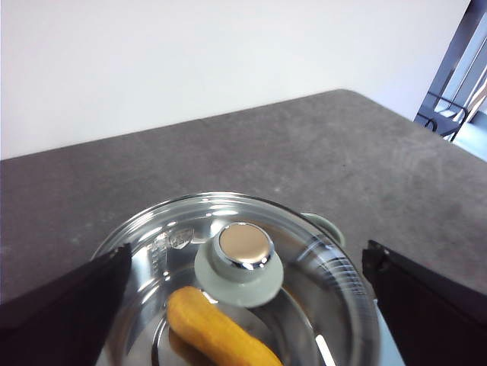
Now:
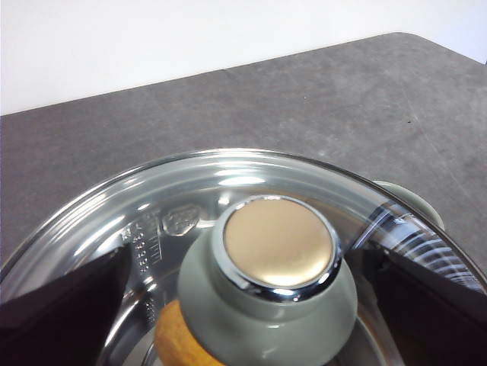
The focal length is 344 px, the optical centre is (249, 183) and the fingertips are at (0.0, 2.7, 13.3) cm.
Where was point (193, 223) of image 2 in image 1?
[188, 240]
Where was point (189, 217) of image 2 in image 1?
[186, 236]
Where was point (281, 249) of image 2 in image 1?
[245, 247]
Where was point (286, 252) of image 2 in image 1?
[248, 249]
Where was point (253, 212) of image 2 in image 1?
[233, 231]
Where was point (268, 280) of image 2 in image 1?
[240, 260]
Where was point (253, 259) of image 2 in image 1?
[233, 252]
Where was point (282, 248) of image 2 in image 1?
[246, 247]
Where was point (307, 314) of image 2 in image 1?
[257, 277]
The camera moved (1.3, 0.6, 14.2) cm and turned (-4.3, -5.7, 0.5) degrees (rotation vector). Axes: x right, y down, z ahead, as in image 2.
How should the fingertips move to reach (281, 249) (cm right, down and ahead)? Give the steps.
Same point in image 1: (245, 247)
Lens distortion: small
With the camera's turn undone = (245, 247) rotated by (4.3, 5.7, -0.5) degrees = (280, 221)
Disparity in y = 221 - 249 = -28 px
Pixels from centre = 221 - 183 = 38 px
Depth = (focal length * move down - pixels from centre * move ahead) / disparity = (344 * 0.6 - 38 * 14.2) / (-28) = (206.4 - 539.6) / (-28) = -333.2 / (-28) = 11.9 cm
Right of the camera = (x - centre x) * depth / focal length = (281 - 249) * 11.9 / 344 = 1.1 cm
Down from the camera = (y - centre y) * depth / focal length = (249 - 183) * 11.9 / 344 = 2.3 cm
From the fingertips = (right, down, depth) - fingertips = (1.1, 2.3, 11.9) - (0.0, 2.7, 13.3) = (1.1, -0.4, -1.4) cm
Between the fingers? yes
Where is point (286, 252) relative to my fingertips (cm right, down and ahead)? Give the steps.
Same point in image 1: (248, 249)
Lens distortion: small
With the camera's turn undone = (248, 249) rotated by (4.3, 5.7, -0.5) degrees = (283, 223)
Disparity in y = 223 - 252 = -29 px
Pixels from centre = 223 - 183 = 40 px
Depth = (focal length * move down - pixels from centre * move ahead) / disparity = (344 * 0.6 - 40 * 14.2) / (-29) = (206.4 - 568) / (-29) = -361.6 / (-29) = 12.5 cm
Right of the camera = (x - centre x) * depth / focal length = (286 - 249) * 12.5 / 344 = 1.3 cm
Down from the camera = (y - centre y) * depth / focal length = (252 - 183) * 12.5 / 344 = 2.5 cm
From the fingertips = (right, down, depth) - fingertips = (1.3, 2.5, 12.5) - (0.0, 2.7, 13.3) = (1.3, -0.2, -0.8) cm
Between the fingers? yes
